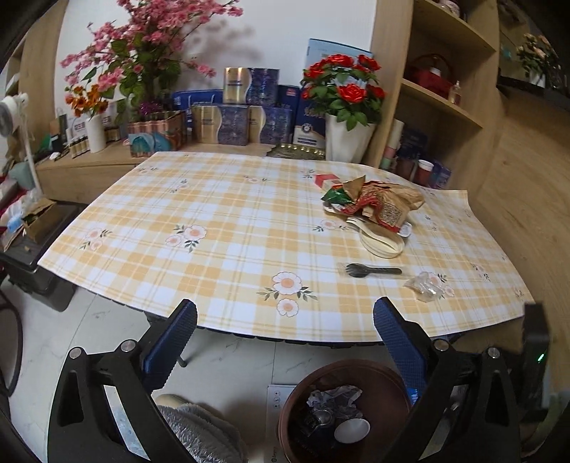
From where the picture was taken, the worktop at x=214, y=214 is about 15.2in away.
The vector from pixel x=453, y=185 to the worktop at x=214, y=214 has a length of 36.8in.
Of the crumpled grey wrapper at x=333, y=395 and the round brown bin at x=385, y=378, the shallower in depth is the round brown bin.
A string stretched from the crumpled grey wrapper at x=333, y=395 to pixel x=185, y=275 would measure 16.6in.
Measured from the camera, the farther of pixel x=330, y=132 and pixel x=378, y=223 is pixel x=330, y=132.
